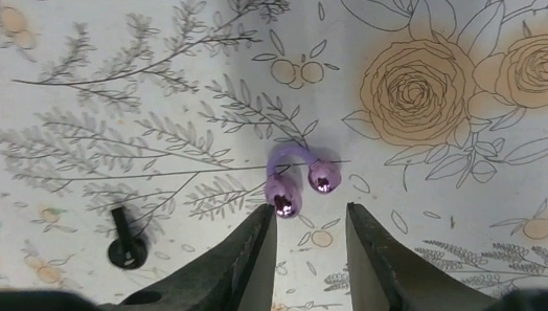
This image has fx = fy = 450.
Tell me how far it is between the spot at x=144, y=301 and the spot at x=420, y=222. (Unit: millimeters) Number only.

137

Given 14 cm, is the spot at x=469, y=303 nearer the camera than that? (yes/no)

Yes

